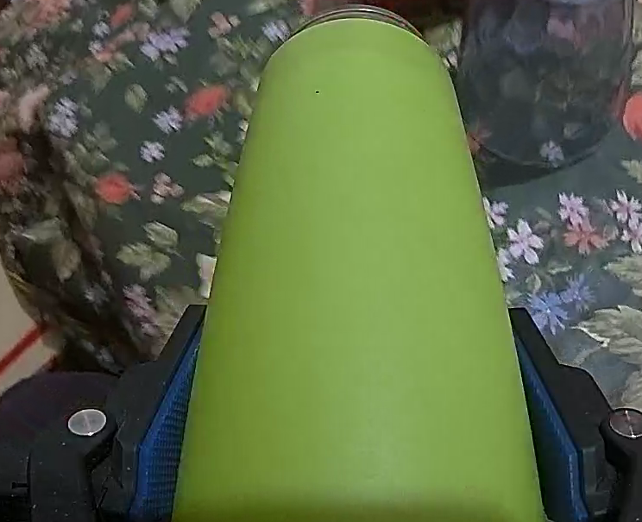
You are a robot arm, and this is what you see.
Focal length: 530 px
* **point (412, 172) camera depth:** 10.0 cm.
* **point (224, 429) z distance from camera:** 7.9 cm.
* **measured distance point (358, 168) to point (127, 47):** 25.1 cm.
